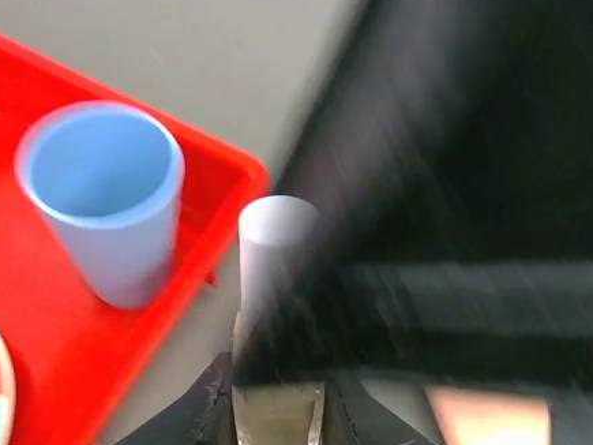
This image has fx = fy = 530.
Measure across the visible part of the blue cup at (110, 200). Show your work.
Actual span: about 8.5 cm
Edge pixels: (58, 236), (181, 152)
Span in the image = sqrt((181 - 58)^2 + (236 - 152)^2) = 149 px
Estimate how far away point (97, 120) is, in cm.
32.2
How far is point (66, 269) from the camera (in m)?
0.412
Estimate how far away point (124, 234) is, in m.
0.294
